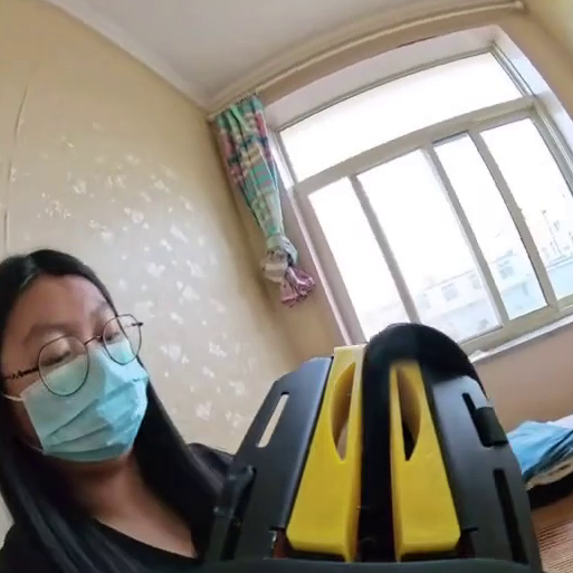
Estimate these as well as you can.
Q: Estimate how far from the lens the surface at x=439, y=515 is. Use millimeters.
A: Looks like 48 millimeters.
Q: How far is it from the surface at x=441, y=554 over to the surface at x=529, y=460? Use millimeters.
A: It comes to 941 millimeters.
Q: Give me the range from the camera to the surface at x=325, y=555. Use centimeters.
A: Somewhere near 4.8 centimeters.
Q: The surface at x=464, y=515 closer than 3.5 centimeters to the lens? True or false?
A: false
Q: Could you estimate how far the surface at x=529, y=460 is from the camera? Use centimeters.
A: About 59.0 centimeters.
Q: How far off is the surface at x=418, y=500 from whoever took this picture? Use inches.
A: Estimated at 2.1 inches.
